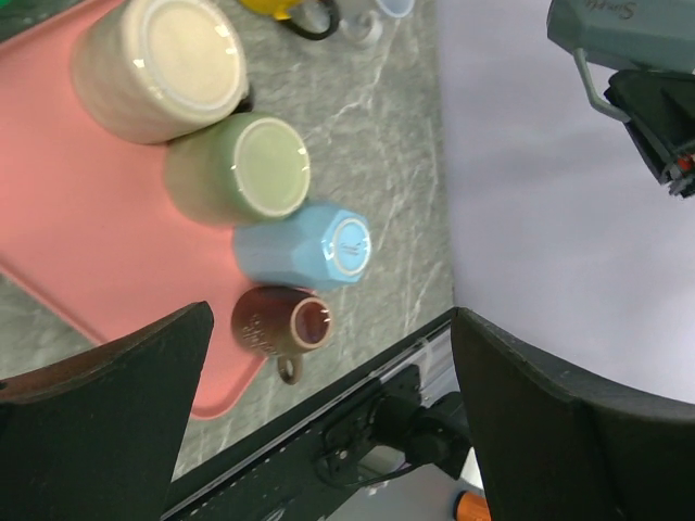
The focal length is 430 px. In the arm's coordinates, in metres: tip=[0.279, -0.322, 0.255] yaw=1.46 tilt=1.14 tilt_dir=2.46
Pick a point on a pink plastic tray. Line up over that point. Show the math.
Pink plastic tray: pixel (95, 239)
Going straight down, the gripper lands at: (85, 282)
Offset right in the picture ≈ 0.006 m
Offset up in the picture ≈ 0.031 m
Picture right, in the arm's axes = (cos(yaw), sin(yaw)) = (cos(1.46), sin(1.46)) = (0.111, 0.994)
Picture up, in the arm's axes = (-sin(yaw), cos(yaw)) = (-0.994, 0.111)
Move = offset right * picture right + offset up * picture up = 0.006 * (0.111, 0.994) + 0.031 * (-0.994, 0.111) = (-0.030, 0.009) m
Goal = tip + move = (0.279, -0.322) + (-0.030, 0.009) = (0.249, -0.313) m
Length of the move = sqrt((-0.030)^2 + 0.009^2) = 0.031 m
Lined up already (within 0.02 m)? 0.031 >= 0.02, so no
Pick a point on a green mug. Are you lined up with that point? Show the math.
Green mug: pixel (240, 170)
Going straight down, the gripper lands at: (85, 282)
Offset right in the picture ≈ 0.066 m
Offset up in the picture ≈ 0.078 m
Picture right, in the arm's axes = (cos(yaw), sin(yaw)) = (cos(1.46), sin(1.46)) = (0.111, 0.994)
Picture up, in the arm's axes = (-sin(yaw), cos(yaw)) = (-0.994, 0.111)
Move = offset right * picture right + offset up * picture up = 0.066 * (0.111, 0.994) + 0.078 * (-0.994, 0.111) = (-0.070, 0.074) m
Goal = tip + move = (0.279, -0.322) + (-0.070, 0.074) = (0.209, -0.248) m
Length of the move = sqrt((-0.070)^2 + 0.074^2) = 0.102 m
Lined up (within 0.02 m)? 0.102 >= 0.02, so no
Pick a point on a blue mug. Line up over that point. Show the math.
Blue mug: pixel (317, 249)
Going straight down, the gripper lands at: (85, 282)
Offset right in the picture ≈ 0.128 m
Offset up in the picture ≈ 0.026 m
Picture right, in the arm's axes = (cos(yaw), sin(yaw)) = (cos(1.46), sin(1.46)) = (0.111, 0.994)
Picture up, in the arm's axes = (-sin(yaw), cos(yaw)) = (-0.994, 0.111)
Move = offset right * picture right + offset up * picture up = 0.128 * (0.111, 0.994) + 0.026 * (-0.994, 0.111) = (-0.012, 0.130) m
Goal = tip + move = (0.279, -0.322) + (-0.012, 0.130) = (0.267, -0.192) m
Length of the move = sqrt((-0.012)^2 + 0.130^2) = 0.131 m
Lined up already (within 0.02 m)? 0.131 >= 0.02, so no
